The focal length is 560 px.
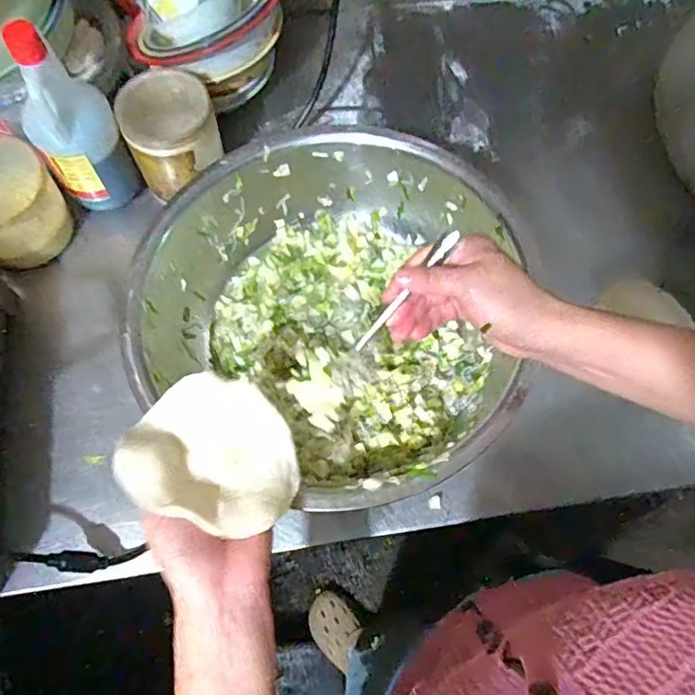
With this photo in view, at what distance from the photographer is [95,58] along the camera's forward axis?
0.649 meters

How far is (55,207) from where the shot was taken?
61.7 centimetres

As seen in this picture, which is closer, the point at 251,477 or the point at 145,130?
the point at 251,477

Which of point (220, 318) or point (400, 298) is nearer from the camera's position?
point (400, 298)

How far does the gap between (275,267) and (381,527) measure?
0.307 meters

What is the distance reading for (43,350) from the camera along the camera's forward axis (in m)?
0.642

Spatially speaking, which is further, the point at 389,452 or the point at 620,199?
the point at 620,199

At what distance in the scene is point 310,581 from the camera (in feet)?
4.375

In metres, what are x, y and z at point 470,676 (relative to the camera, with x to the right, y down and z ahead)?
(0.059, 0.159, 0.272)

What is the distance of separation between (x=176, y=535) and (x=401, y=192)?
0.425 meters

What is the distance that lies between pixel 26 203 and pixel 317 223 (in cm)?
30.2

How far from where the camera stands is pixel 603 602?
27.2cm

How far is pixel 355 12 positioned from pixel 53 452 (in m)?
0.690

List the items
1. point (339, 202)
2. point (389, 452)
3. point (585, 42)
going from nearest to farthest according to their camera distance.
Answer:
point (389, 452), point (339, 202), point (585, 42)

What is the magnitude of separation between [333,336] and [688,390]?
34.7 cm

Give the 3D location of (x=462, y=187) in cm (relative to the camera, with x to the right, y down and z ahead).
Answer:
(11.5, -16.0, 56.2)

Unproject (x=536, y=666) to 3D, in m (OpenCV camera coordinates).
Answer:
(0.087, 0.147, 0.259)

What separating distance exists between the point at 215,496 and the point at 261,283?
303 mm

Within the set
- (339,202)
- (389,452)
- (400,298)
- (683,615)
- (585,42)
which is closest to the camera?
(683,615)

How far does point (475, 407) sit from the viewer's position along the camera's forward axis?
51.9 centimetres

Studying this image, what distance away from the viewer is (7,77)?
562 mm

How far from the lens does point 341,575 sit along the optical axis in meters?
1.329

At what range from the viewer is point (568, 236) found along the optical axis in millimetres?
694
